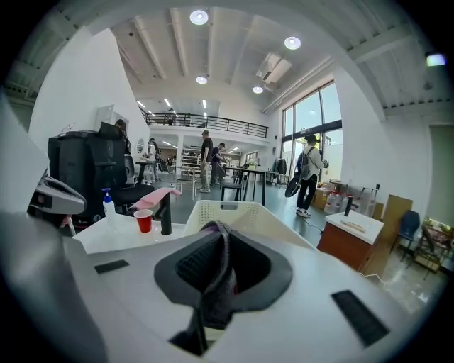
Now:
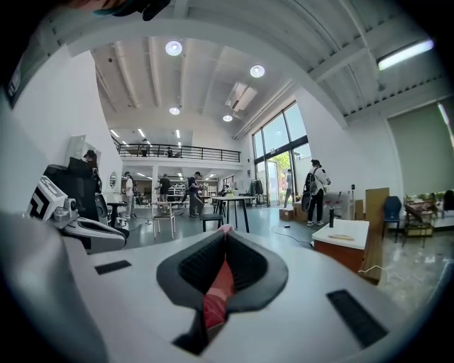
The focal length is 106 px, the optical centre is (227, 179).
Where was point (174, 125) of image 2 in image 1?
[201, 95]
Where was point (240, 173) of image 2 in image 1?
[265, 149]
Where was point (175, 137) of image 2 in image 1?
[201, 107]
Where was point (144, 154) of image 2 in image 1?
[170, 123]
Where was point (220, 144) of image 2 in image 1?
[248, 116]
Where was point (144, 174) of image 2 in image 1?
[170, 143]
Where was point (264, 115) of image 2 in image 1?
[298, 91]
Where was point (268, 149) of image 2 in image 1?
[298, 128]
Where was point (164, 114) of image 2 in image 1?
[191, 83]
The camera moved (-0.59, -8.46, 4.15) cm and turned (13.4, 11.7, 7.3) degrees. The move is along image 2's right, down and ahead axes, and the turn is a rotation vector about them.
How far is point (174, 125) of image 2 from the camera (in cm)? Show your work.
Same point in image 1: (201, 95)
Lens distortion: too large to triangulate
Depth ≈ 563.6 cm
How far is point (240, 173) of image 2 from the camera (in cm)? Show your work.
Same point in image 1: (265, 149)
Lens distortion: small
Corrected for the turn = (265, 149) rotated by (-13.4, -11.7, -7.3) degrees = (239, 172)
Parallax in x = 239 − 240 = -1 px, too small to triangulate
Depth ≈ 690.0 cm
